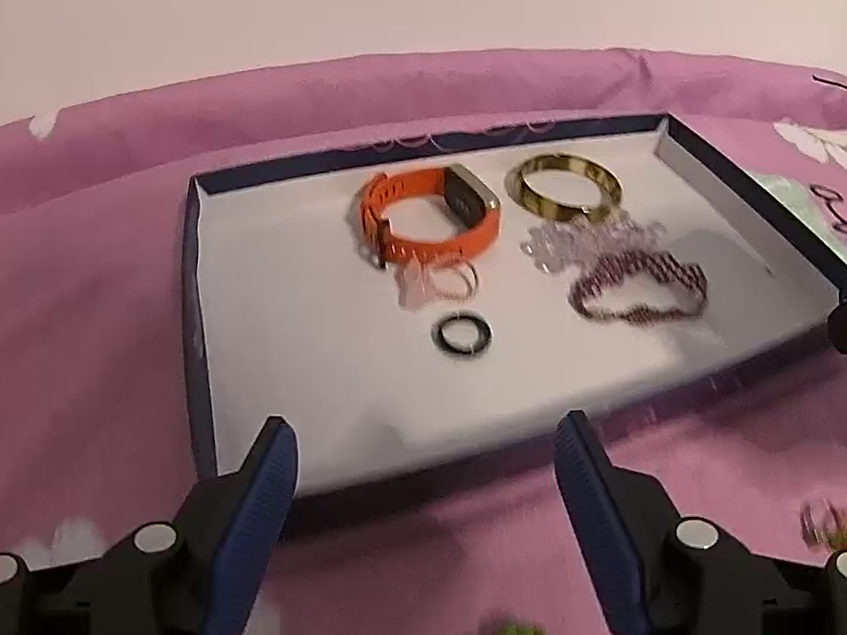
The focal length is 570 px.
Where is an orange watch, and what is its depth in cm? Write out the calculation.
Position in the image: (466, 196)
Edge pixels: (360, 221), (498, 209)
Size in the image = sqrt((498 - 360)^2 + (221 - 209)^2) = 139 px
Physical size: about 6.5 cm
Depth = focal length * physical size / size in the image = 570 * 6.5 / 139 = 26.7 cm
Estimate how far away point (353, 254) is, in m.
0.265
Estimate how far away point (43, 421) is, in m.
0.184
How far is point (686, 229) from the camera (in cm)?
29.2
